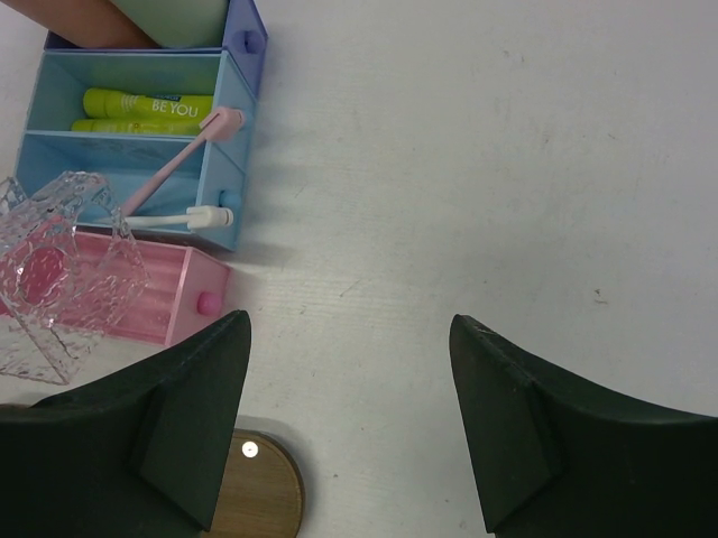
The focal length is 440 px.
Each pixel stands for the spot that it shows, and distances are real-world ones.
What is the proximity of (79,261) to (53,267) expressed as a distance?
2.4 centimetres

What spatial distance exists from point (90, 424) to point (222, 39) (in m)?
0.381

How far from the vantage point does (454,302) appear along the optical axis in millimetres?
363

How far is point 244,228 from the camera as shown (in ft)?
1.304

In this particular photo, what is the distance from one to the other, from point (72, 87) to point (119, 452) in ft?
1.445

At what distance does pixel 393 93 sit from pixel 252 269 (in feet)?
0.673

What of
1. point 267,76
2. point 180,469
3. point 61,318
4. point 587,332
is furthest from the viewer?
point 267,76

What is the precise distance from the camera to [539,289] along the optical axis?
357mm

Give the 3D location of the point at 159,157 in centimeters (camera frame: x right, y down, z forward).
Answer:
(-16.7, -9.4, 37.4)

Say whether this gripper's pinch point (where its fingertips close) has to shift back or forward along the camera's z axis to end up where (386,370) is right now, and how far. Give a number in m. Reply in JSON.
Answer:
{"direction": "forward", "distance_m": 0.209}

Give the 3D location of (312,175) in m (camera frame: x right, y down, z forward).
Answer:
(-0.040, -0.083, 0.399)

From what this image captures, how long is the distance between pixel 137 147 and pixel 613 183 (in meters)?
0.395

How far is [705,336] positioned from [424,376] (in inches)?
8.54

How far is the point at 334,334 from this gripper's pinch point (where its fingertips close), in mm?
223

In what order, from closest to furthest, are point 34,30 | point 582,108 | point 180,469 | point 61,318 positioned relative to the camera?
point 180,469 < point 61,318 < point 582,108 < point 34,30

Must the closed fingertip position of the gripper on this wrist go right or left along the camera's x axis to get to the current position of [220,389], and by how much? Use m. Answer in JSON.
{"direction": "left", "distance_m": 0.033}

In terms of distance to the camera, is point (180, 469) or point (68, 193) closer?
point (180, 469)

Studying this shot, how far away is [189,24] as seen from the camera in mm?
336

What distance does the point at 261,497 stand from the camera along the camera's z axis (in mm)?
326

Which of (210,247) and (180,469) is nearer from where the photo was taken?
(180,469)

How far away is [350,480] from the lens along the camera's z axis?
34.5 cm

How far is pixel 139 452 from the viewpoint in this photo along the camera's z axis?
7.4cm

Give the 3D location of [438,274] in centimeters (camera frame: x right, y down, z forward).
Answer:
(6.8, 0.5, 36.9)

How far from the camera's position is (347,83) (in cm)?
41.3

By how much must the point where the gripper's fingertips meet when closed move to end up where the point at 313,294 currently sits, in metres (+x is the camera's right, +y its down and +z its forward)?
(-0.034, 0.004, 0.228)

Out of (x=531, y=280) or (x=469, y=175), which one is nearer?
(x=531, y=280)

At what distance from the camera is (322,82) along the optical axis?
417 mm
